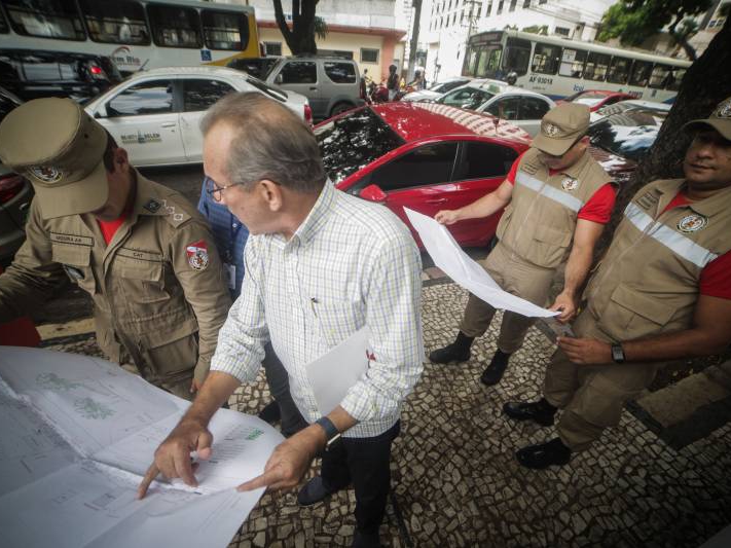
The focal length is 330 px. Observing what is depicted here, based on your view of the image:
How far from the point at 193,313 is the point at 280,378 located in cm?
66

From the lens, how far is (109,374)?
1178 mm

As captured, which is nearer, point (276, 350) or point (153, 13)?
point (276, 350)

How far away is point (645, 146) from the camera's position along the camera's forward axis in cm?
522

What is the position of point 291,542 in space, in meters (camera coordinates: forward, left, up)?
(1.80, 0.40, -1.45)

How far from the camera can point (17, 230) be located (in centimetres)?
328

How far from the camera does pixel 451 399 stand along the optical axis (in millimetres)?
2571

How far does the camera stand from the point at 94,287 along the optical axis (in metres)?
1.56

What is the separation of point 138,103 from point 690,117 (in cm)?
740

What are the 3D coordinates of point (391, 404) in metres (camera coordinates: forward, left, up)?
(1.10, -0.09, -0.44)

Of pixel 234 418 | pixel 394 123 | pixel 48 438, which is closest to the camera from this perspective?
pixel 48 438

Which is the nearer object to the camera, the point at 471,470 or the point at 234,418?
the point at 234,418

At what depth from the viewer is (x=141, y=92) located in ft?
18.9

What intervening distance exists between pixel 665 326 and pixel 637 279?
0.25m

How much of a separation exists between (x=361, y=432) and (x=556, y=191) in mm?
1824

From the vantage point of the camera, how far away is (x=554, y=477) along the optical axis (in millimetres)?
2079

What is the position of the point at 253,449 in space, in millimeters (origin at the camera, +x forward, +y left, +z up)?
(1060, 352, -559)

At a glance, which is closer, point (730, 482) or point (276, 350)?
point (276, 350)

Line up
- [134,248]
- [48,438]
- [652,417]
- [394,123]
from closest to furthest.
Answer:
[48,438], [134,248], [652,417], [394,123]

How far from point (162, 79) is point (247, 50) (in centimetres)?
751

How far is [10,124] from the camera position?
1.25m

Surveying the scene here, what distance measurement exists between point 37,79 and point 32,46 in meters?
3.30

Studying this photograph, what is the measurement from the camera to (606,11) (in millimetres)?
25521
